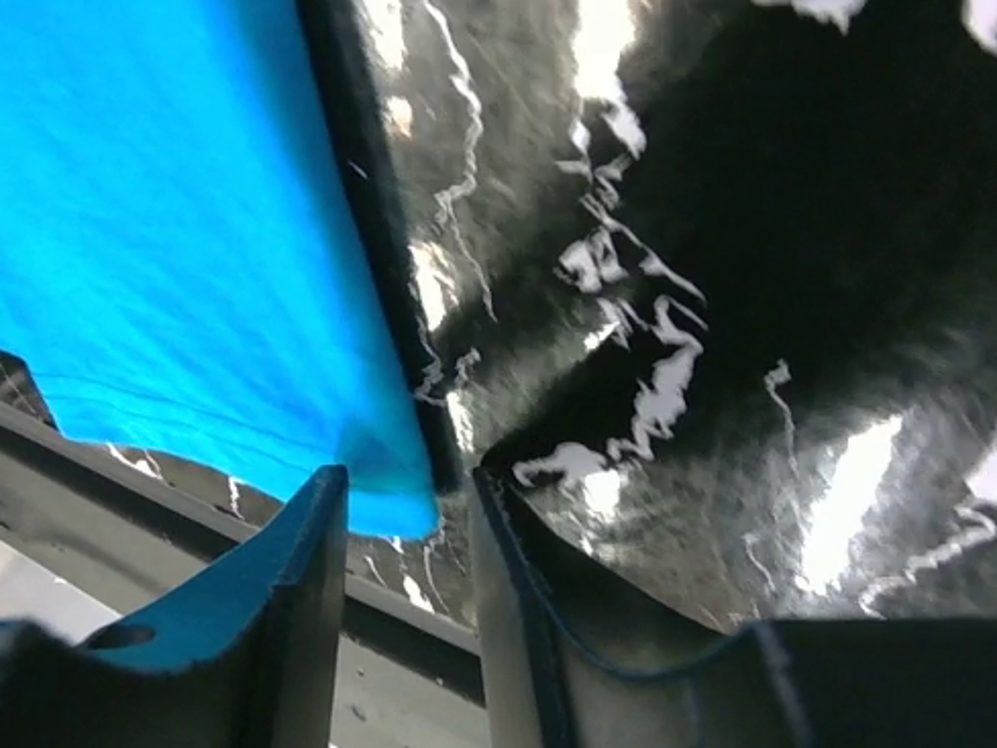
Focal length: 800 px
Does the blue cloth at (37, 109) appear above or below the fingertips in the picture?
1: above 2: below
1
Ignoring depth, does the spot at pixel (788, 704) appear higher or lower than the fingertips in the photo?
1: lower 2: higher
1
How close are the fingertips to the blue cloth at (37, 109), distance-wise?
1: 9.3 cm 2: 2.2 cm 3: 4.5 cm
1
